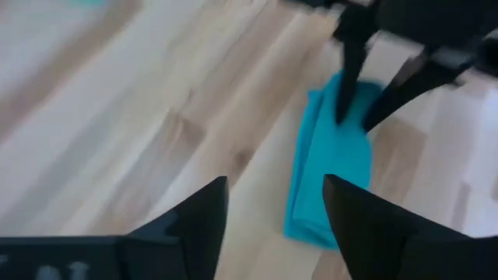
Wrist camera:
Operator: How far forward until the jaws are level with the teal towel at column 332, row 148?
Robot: 8.9 cm in the pointing direction.
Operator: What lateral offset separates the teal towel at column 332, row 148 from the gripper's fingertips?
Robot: Close to 5.4 cm right.
